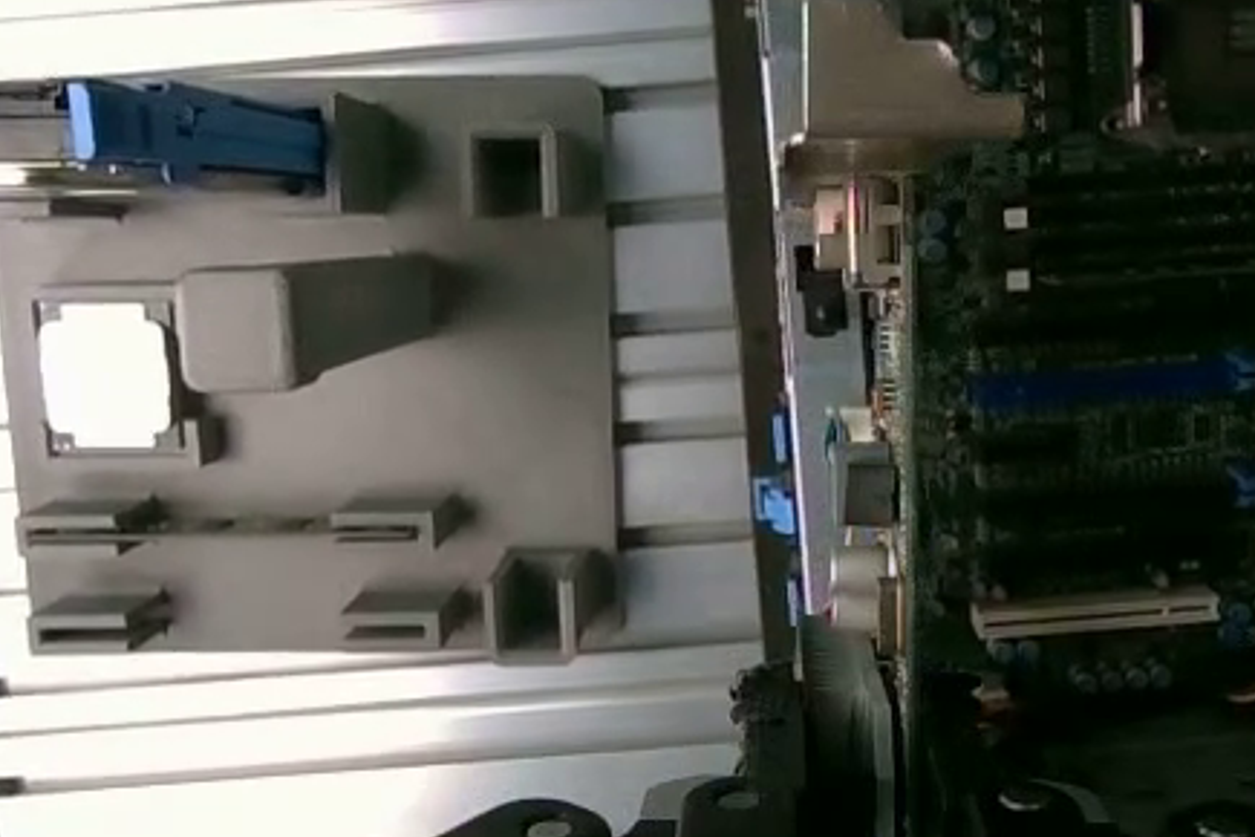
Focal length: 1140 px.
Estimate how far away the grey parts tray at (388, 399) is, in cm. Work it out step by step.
Physical size ≈ 21.8 cm
Edges: (7, 379), (610, 365)
Apparent size = √((610 − 7)² + (379 − 365)²) = 603 px
Distance = focal length × physical size ÷ apparent size = 1140 × 21.8 ÷ 603 = 41.2 cm
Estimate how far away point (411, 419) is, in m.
0.411
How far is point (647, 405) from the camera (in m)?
0.416
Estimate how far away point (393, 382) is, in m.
0.409
